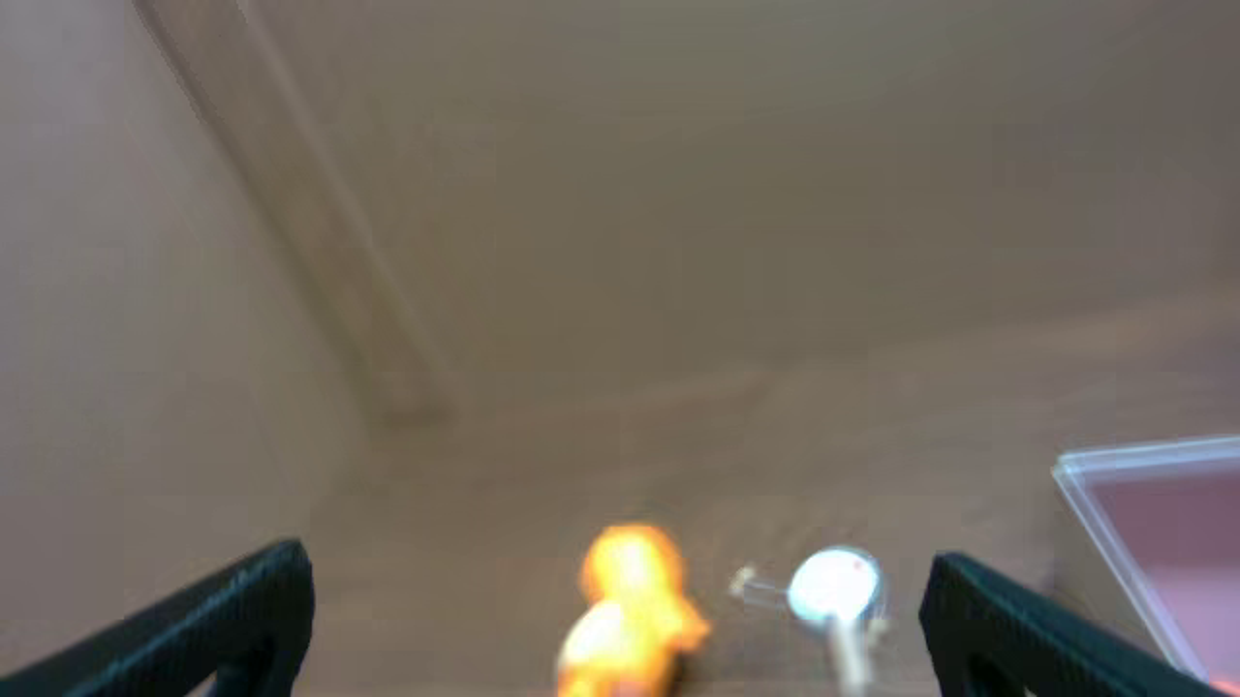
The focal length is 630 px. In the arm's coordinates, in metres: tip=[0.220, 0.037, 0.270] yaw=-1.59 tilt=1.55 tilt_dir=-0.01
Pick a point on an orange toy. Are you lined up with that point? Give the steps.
Orange toy: at (644, 626)
Going straight down, the gripper lands: below the picture
Gap right in the picture: about -0.052 m
Gap up in the picture: about 0.170 m
Picture right, in the arm's axes = (cos(yaw), sin(yaw)) = (cos(-1.59), sin(-1.59)) = (-0.019, -1.000)
Picture up, in the arm's axes = (-sin(yaw), cos(yaw)) = (1.000, -0.019)
Move = gap right * picture right + gap up * picture up = -0.052 * (-0.019, -1.000) + 0.170 * (1.000, -0.019) = (0.171, 0.049) m
Target = tip + move = (0.220, 0.037) + (0.171, 0.049) = (0.391, 0.086) m
Distance to move = sqrt(0.171^2 + 0.049^2) = 0.178 m
Lined up (within 0.02 m)? 0.178 >= 0.02, so no
